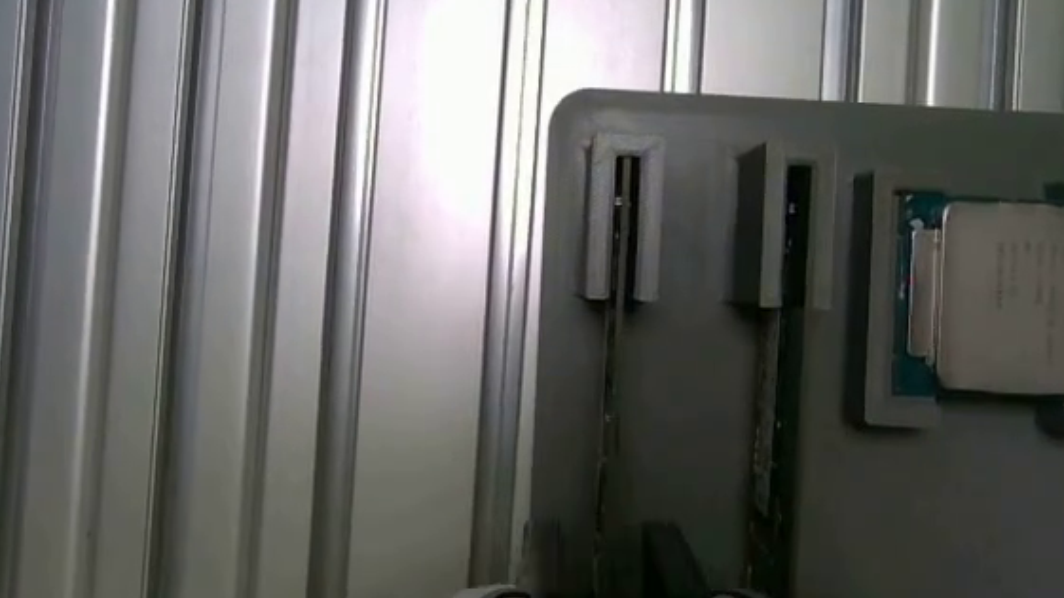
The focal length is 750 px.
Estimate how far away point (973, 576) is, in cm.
17.6
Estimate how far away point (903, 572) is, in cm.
17.6
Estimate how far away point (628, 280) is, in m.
0.158
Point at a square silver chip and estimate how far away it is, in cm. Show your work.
Pixel: (1025, 264)
Edges: (1020, 394), (1025, 204)
Size in pixels = √((1025 - 1020)² + (394 - 204)²) = 190 px
Physical size ≈ 4.2 cm
Depth = focal length · physical size / size in pixels = 750 · 4.2 / 190 = 16.6 cm
